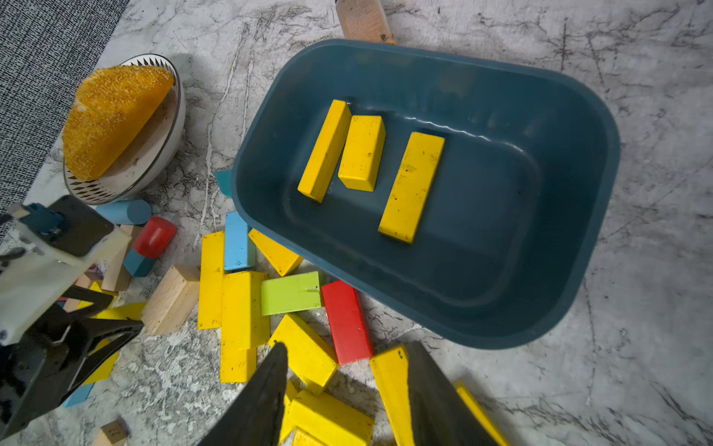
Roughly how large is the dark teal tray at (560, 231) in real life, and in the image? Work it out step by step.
True size ≈ 24.5 cm
Edges: (260, 105), (595, 244)
Apparent size = √((595 - 260)² + (244 - 105)²) = 363 px
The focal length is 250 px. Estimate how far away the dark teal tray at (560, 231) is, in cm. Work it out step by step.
Depth = focal length · true size / apparent size = 250 · 24.5 / 363 = 16.9 cm
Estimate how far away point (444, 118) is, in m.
0.22
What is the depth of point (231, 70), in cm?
35.0
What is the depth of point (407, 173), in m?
0.21
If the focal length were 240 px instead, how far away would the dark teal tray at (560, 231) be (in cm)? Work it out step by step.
Depth = focal length · true size / apparent size = 240 · 24.5 / 363 = 16.2 cm
